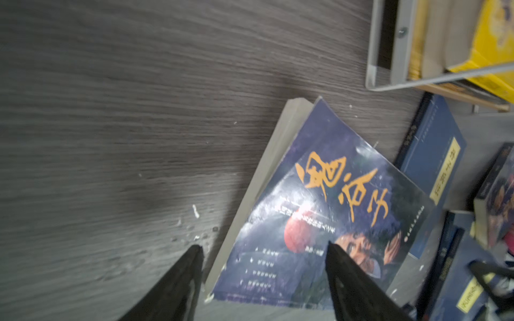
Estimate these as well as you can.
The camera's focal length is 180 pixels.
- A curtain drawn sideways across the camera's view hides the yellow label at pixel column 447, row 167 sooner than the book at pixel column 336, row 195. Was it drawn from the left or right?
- right
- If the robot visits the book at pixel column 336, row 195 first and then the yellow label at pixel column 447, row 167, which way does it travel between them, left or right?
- right
